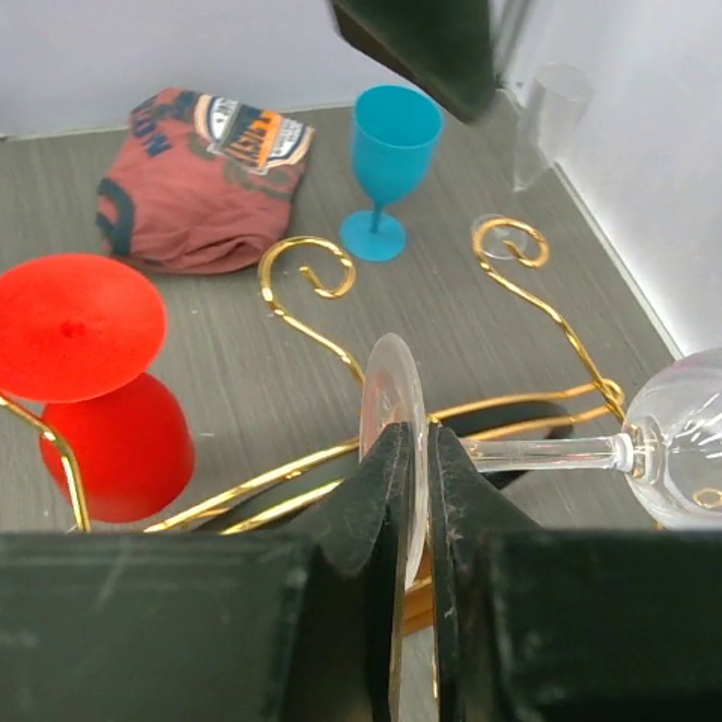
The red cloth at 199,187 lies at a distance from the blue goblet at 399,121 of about 21.3 cm.
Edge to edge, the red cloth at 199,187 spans 18.6 cm.
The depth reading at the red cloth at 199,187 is 59.6 cm.
